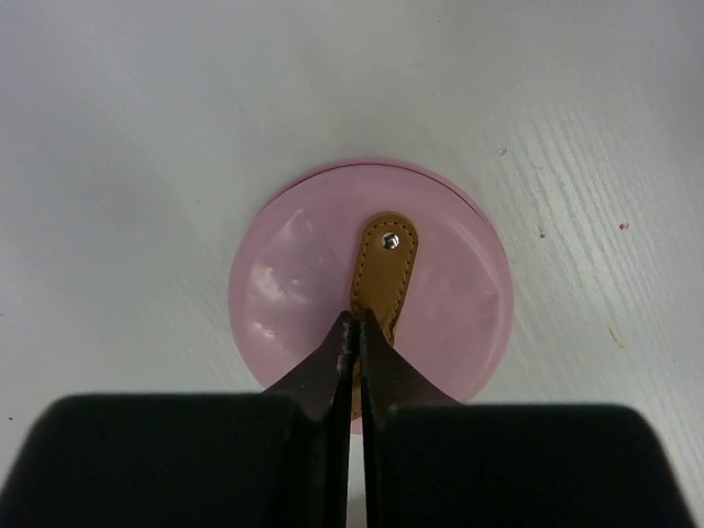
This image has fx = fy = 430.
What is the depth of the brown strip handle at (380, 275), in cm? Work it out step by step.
True size ≈ 1.9 cm
Edge pixels: (355, 269), (408, 282)
Apparent size = √((408 - 355)² + (282 - 269)²) = 55 px
Distance from the camera = focal length · true size / apparent size = 430 · 1.9 / 55 = 14.9 cm
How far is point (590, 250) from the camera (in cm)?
16.2
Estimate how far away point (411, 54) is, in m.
0.146
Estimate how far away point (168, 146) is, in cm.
16.4
